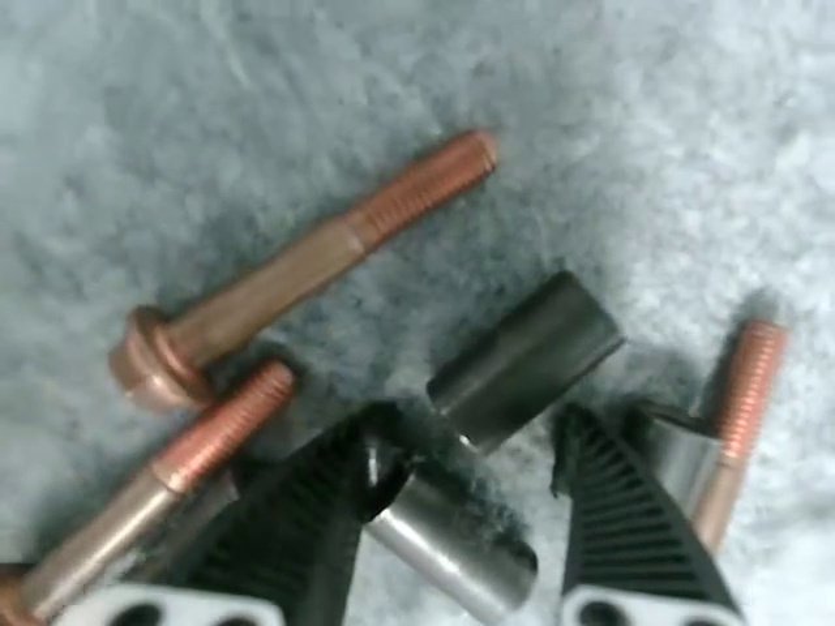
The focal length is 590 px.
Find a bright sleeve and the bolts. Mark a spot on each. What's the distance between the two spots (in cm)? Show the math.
Bright sleeve: pixel (450, 541), depth ~ 10.9 cm
Bolts: pixel (300, 269), depth ~ 9.5 cm
Offset across the image ~ 5.5 cm
Depth offset = 10.9 - 9.5 = 1.4 cm
Distance = sqrt(offset across the image**2 + depth offset**2) = sqrt(5.5**2 + 1.4**2) = 5.7 cm
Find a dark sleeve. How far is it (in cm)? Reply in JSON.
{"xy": [529, 359], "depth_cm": 10.2}
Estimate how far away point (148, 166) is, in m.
0.095
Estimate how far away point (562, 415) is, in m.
0.119
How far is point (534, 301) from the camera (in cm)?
10.3
